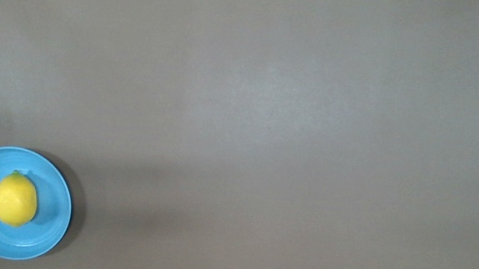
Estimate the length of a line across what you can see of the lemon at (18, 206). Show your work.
Real size ≈ 7.8 cm
Edges: (2, 180), (28, 221)
Size in the image = √((28 − 2)² + (221 − 180)²) = 49 px
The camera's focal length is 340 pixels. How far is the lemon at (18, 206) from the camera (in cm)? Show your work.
Distance from the camera = focal length × real size / size in the image = 340 × 7.8 / 49 = 54.1 cm
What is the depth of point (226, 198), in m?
0.595
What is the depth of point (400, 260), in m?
0.611
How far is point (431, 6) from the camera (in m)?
0.552
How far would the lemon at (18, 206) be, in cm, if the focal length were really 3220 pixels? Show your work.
Distance from the camera = focal length × real size / size in the image = 3220 × 7.8 / 49 = 512.6 cm
